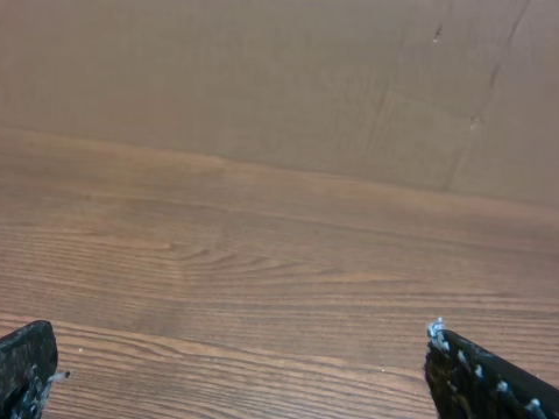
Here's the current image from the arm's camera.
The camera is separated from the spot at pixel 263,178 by 0.58 m.
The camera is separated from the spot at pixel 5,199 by 0.41 m.
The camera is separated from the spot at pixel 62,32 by 0.53 m.
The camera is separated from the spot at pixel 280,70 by 0.56 m.
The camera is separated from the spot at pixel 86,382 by 0.25 m.
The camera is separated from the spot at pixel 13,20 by 0.52 m.
